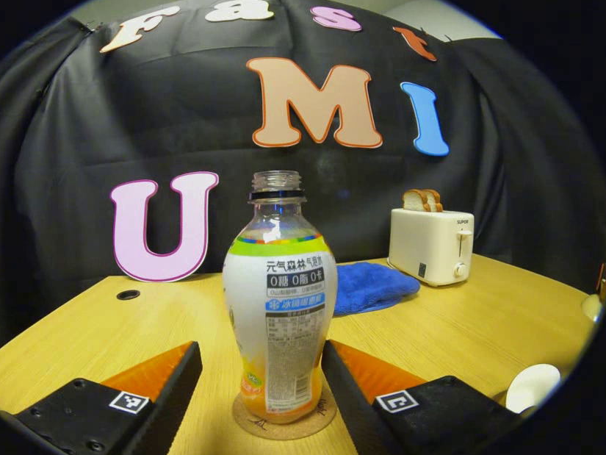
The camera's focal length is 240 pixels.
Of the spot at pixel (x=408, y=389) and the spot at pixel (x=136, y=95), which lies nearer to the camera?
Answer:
the spot at pixel (x=408, y=389)
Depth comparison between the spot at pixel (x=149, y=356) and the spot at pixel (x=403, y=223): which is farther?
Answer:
the spot at pixel (x=403, y=223)
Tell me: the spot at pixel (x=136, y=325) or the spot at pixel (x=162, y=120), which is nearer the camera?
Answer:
the spot at pixel (x=136, y=325)
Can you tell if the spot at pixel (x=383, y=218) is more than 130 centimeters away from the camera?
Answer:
no
